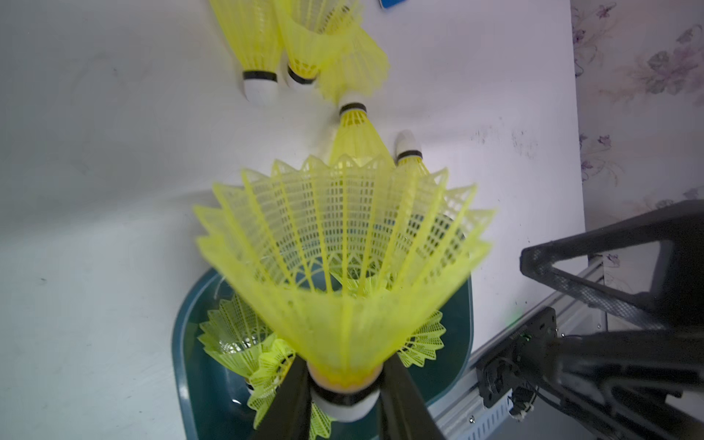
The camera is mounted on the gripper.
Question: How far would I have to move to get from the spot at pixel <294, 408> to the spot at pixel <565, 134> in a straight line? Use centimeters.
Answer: Looks like 58.4 centimeters.

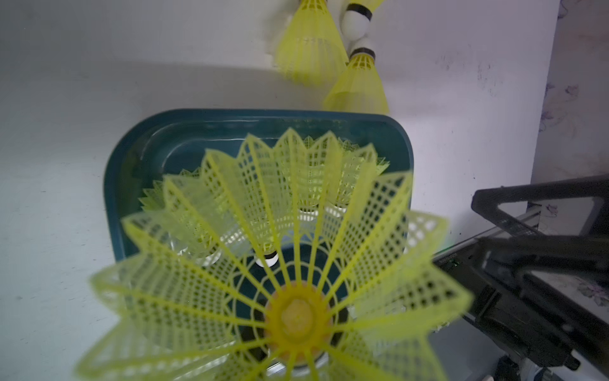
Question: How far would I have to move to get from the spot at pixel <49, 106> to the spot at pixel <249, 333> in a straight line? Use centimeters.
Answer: Looks like 20.2 centimeters.

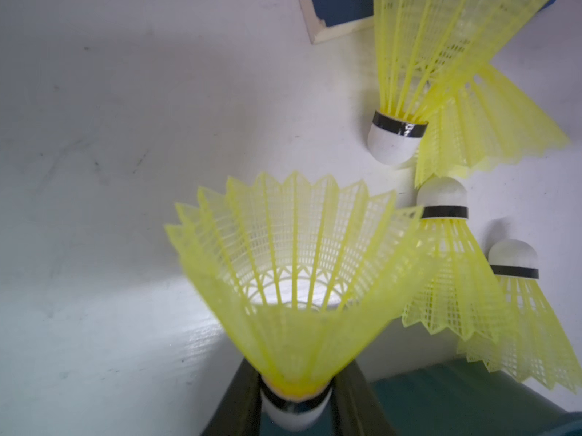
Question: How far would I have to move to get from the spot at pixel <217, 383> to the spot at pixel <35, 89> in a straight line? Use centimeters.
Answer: Looks like 15.3 centimeters.

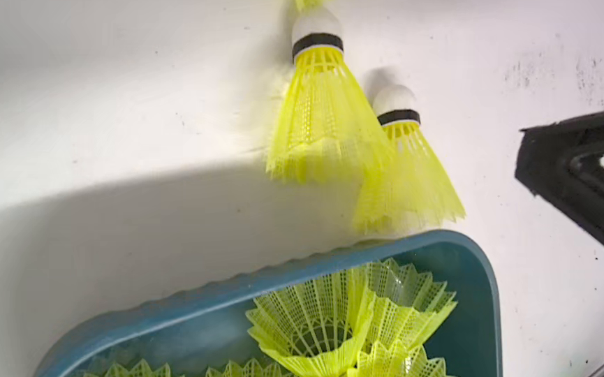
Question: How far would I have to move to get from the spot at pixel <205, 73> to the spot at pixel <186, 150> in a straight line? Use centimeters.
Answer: Looks like 3.5 centimeters.

